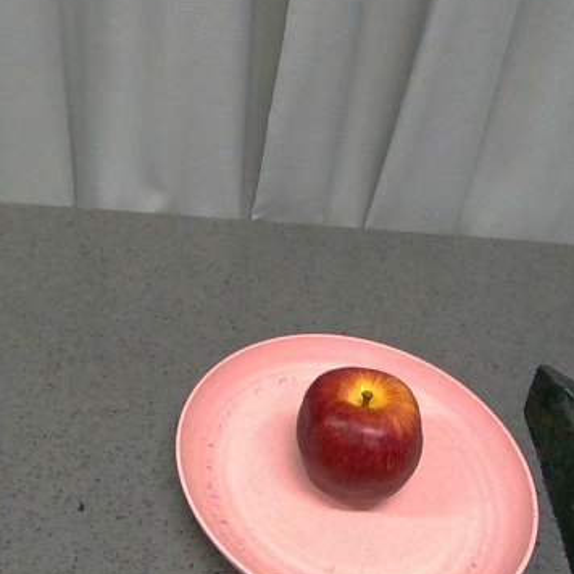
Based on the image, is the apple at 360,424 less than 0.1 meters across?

Yes.

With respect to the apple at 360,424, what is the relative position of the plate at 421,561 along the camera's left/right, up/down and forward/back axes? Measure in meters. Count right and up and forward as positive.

+0.038, -0.082, +0.004

